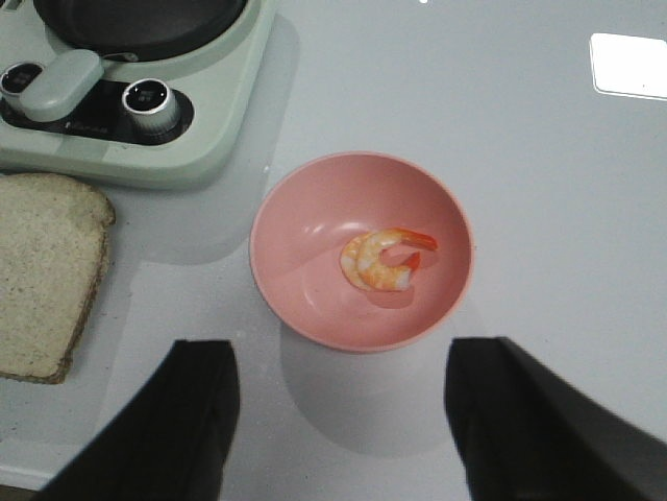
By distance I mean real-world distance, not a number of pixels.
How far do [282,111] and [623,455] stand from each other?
1.294 ft

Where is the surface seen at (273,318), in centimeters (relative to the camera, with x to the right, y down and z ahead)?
(-3.8, 5.4, 34.8)

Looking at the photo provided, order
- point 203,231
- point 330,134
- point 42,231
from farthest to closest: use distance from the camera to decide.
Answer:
point 330,134 > point 203,231 > point 42,231

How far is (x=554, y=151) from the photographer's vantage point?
0.411 meters

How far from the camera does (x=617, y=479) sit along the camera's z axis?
0.067 metres

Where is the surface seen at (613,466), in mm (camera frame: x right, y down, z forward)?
(37, 30, 68)

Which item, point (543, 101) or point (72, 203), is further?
point (543, 101)

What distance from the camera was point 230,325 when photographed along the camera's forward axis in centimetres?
34.6

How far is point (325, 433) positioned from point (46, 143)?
0.856 ft

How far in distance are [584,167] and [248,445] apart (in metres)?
0.319

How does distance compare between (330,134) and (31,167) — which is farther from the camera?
(330,134)

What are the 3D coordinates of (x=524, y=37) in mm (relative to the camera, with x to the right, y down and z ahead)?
(177, -183, 471)

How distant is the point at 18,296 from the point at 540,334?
0.333m

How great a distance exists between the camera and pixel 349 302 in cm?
34.3

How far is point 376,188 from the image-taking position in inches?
13.73

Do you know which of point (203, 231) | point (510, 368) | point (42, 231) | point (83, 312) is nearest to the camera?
point (510, 368)

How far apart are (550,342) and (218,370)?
0.969ft

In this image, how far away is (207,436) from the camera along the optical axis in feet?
0.288

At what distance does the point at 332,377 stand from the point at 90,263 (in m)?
0.171

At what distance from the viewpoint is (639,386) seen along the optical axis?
32.6 cm

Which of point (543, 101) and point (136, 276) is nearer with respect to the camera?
point (136, 276)

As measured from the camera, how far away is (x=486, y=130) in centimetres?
42.1

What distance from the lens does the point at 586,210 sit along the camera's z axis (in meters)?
0.386
